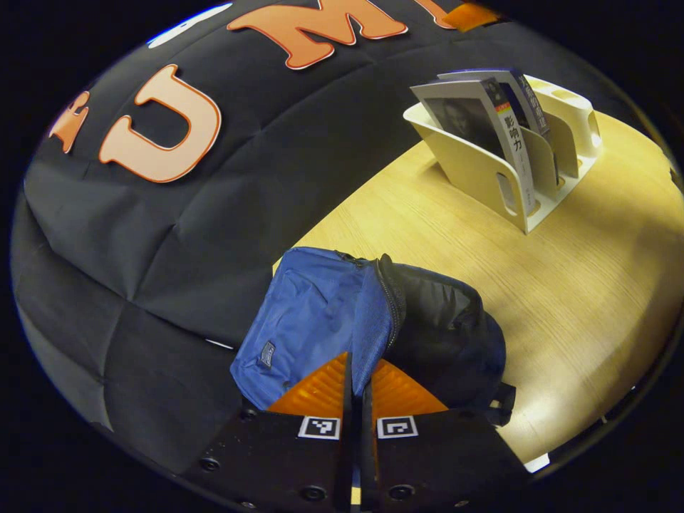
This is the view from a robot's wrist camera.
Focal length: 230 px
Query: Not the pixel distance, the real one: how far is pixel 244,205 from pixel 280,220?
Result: 0.114m.
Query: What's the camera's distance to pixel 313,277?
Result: 0.352m.
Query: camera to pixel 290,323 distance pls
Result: 0.332m.
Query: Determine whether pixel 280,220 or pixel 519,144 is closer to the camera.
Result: Pixel 519,144.
